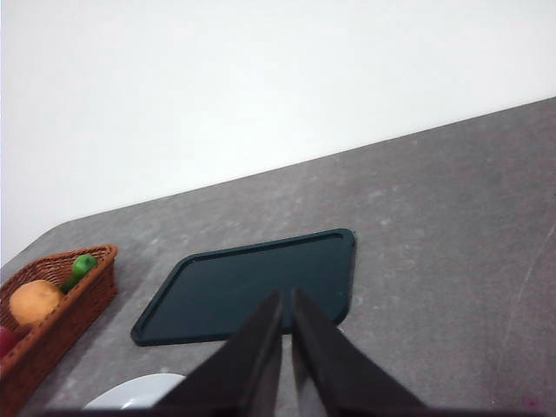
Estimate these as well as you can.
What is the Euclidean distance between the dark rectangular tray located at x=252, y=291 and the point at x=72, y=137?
approx 25.4 in
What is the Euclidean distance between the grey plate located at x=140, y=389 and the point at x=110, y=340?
approx 5.3 in
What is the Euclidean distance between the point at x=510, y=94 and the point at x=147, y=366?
approx 26.2 in
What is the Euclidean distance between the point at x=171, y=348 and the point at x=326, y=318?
approx 15.0 in
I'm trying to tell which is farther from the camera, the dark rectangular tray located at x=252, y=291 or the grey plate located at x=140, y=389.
My answer is the dark rectangular tray.
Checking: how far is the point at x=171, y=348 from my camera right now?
Looks like 17.1 in.
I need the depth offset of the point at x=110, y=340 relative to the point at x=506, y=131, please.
Depth difference is -4.0 in.
